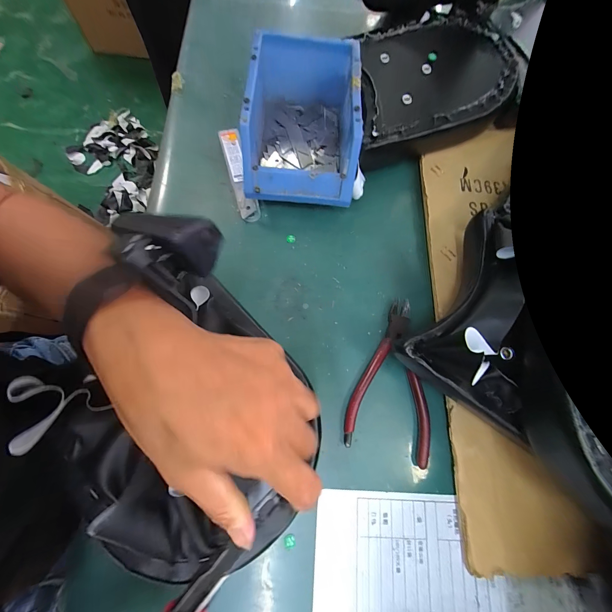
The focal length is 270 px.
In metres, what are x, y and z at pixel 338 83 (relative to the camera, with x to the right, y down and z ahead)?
(0.039, -0.271, 0.327)

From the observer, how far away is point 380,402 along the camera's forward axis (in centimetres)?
26.0

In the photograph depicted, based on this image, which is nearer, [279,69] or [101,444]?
[101,444]

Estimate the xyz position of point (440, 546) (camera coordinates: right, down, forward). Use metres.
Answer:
(0.117, 0.209, 0.233)

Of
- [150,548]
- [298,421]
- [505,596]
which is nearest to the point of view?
[298,421]

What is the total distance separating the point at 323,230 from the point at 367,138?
0.355 ft

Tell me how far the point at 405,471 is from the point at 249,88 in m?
0.390

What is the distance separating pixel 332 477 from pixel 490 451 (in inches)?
5.78

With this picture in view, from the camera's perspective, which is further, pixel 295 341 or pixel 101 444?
pixel 295 341

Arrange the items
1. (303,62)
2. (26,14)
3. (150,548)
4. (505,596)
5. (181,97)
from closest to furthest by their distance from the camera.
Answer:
(150,548) → (505,596) → (303,62) → (181,97) → (26,14)

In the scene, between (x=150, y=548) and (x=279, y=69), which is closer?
(x=150, y=548)

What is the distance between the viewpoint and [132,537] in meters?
0.167

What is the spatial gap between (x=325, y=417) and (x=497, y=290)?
189 mm

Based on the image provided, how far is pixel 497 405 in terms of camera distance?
21.3 cm

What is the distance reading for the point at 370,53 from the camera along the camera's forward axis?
0.327m

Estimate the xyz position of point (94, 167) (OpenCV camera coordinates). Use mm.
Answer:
(-869, -570, 1101)

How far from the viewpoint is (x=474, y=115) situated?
0.303 meters

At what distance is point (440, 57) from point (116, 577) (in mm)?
619

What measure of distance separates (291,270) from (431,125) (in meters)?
0.225

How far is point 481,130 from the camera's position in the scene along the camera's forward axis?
333 mm

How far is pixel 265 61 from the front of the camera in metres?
0.304

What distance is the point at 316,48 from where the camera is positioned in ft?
0.981

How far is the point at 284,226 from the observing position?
1.027 feet
